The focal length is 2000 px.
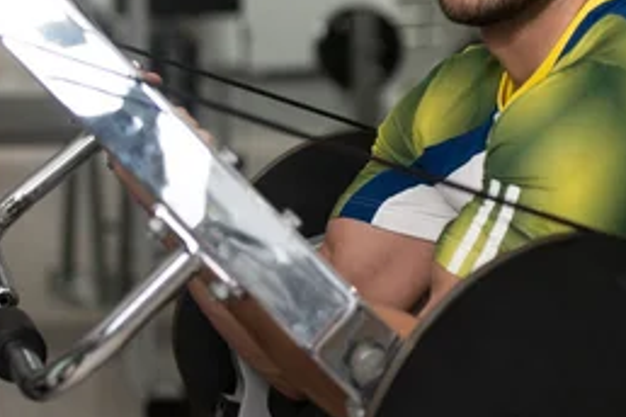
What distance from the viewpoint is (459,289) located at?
3.97ft

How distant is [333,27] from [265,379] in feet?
10.9

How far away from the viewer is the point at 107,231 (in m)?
5.34

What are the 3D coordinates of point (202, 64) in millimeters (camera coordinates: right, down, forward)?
(-283, -371, 5164)

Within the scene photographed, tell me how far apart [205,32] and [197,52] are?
0.62 ft

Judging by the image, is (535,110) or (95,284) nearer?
(535,110)

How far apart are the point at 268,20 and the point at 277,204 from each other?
3380mm

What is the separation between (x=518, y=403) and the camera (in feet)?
4.05

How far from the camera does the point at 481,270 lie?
1.23 meters

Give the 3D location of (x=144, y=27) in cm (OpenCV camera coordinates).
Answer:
(-36, -38, 426)

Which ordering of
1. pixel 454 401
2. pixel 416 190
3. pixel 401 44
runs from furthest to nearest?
1. pixel 401 44
2. pixel 416 190
3. pixel 454 401

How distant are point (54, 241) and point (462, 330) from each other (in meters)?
4.64

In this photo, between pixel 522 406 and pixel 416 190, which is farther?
pixel 416 190

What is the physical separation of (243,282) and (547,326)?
0.62 ft

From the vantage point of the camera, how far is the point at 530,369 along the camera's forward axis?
123 centimetres

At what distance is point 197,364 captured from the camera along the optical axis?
5.59 feet

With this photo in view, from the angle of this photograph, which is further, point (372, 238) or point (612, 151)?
point (372, 238)

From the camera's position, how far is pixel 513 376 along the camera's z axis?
1.23 m

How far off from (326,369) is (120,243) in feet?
12.5

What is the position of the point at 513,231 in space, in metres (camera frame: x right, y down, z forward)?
(0.13, 0.02, 1.32)

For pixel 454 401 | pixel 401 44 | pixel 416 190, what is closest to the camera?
pixel 454 401

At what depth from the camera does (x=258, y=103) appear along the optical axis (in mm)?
5148

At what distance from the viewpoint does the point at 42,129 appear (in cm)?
532
